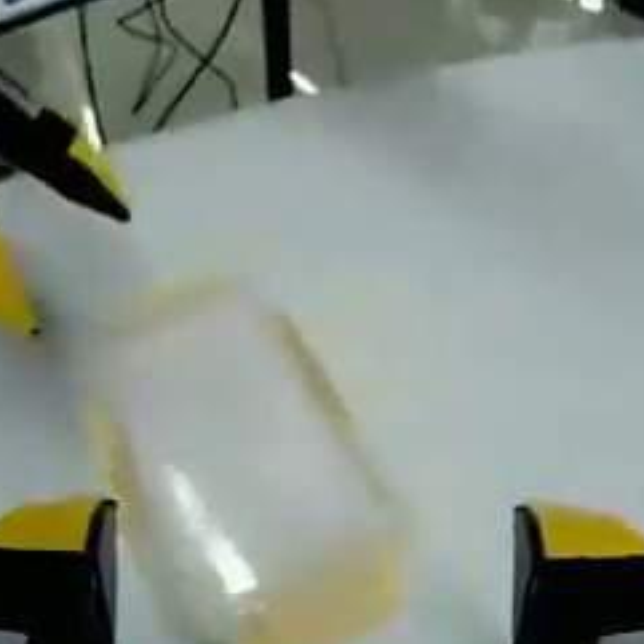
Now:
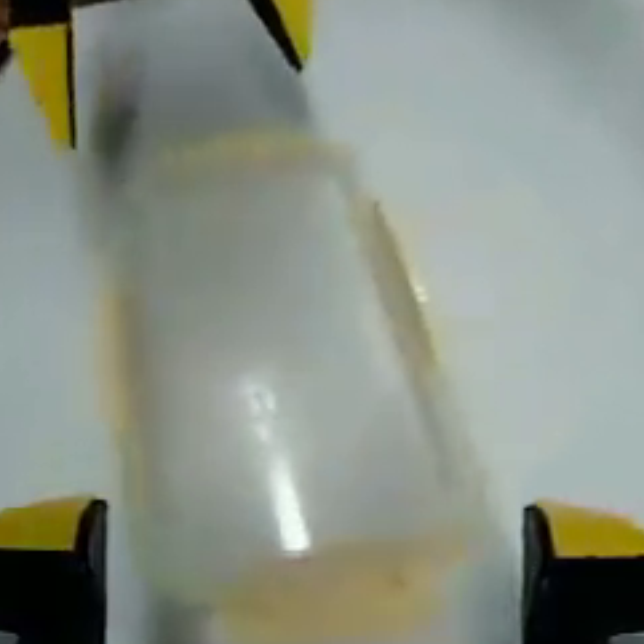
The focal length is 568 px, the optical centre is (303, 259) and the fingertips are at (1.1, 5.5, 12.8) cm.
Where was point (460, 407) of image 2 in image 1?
[374, 443]
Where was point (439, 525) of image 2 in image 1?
[383, 540]
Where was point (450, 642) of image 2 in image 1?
[422, 641]
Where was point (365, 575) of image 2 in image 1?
[336, 589]
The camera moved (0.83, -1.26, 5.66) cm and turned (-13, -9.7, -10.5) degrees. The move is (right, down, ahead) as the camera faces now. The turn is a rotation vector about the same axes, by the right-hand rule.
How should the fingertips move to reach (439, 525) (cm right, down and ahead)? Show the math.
In image 1: (383, 540)
Lens distortion: significant, but it mostly cancels in the depth
Without the rotation = (383, 540) rotated by (13, 9.7, 10.5) degrees = (434, 417)
Parallax in y = 417 - 525 = -108 px
Pixels from centre = 417 - 259 = 158 px
Depth = (focal length × move down - pixels from centre × move ahead) / parallax = (568 × (-1.26) - 158 × 5.66) / (-108) = (-715.68 - 894.28) / (-108) = -1609.96 / (-108) = 14.9 cm
Right of the camera ≈ 4.0 cm
Down from the camera ≈ 7.7 cm
From the fingertips = (right, down, depth) - fingertips = (4.0, 7.7, 14.9) - (1.1, 5.5, 12.8) = (2.9, 2.2, 2.1) cm
Between the fingers? no
